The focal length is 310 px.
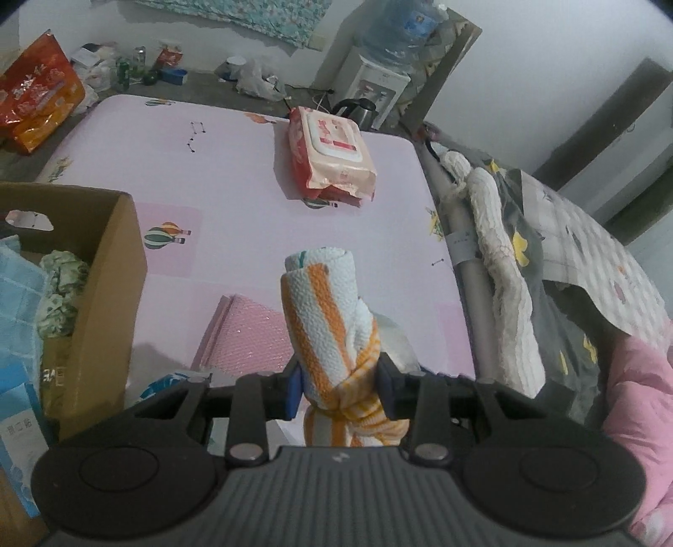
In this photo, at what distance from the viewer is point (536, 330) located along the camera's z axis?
41.0cm

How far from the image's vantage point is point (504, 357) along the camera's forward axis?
14.77 inches

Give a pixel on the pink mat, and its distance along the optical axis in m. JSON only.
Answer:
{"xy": [236, 177], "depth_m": 0.389}

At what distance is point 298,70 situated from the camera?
1.330 meters

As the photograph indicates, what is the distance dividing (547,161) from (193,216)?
2578 mm

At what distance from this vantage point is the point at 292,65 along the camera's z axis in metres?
1.303

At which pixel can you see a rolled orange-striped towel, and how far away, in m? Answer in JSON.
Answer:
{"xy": [326, 320], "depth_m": 0.121}

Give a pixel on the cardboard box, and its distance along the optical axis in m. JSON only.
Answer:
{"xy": [101, 269], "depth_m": 0.156}

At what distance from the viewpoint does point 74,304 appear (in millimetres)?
202

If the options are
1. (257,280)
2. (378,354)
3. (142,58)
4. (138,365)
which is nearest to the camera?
(378,354)

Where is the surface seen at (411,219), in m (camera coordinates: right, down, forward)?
(0.109, -0.103, 0.471)

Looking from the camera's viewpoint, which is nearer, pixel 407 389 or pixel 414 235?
pixel 407 389

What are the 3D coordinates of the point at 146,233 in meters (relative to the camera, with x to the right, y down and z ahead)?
(-0.219, -0.059, 0.302)

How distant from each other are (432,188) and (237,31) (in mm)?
1333

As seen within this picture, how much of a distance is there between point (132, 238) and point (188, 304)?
98 mm

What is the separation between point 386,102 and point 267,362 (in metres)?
1.466

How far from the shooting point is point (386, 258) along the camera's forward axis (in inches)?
16.46

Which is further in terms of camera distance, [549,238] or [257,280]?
[549,238]

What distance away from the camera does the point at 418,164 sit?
1.833 ft

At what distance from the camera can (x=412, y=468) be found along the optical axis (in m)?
0.055
